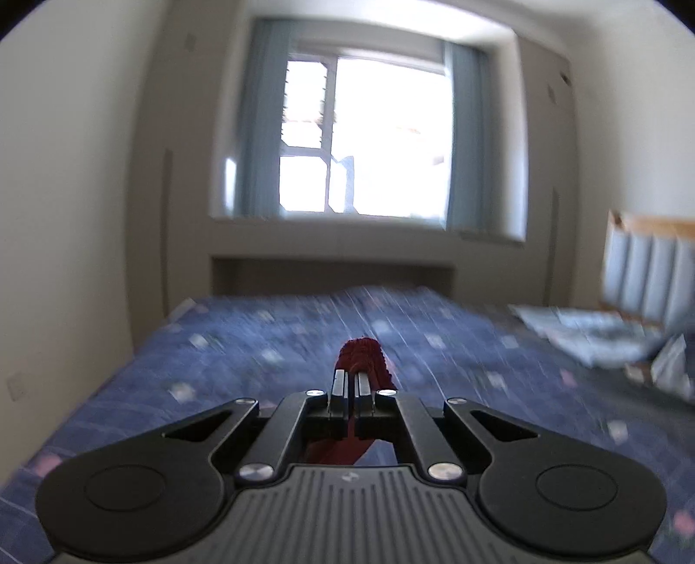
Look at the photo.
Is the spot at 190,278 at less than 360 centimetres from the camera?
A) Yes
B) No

A

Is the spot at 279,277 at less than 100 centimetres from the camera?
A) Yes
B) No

B

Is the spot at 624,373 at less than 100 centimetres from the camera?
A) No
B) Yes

B

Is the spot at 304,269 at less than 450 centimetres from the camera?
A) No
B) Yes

B

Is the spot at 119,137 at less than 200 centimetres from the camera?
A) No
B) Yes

B

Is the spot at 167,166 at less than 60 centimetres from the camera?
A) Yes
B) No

B

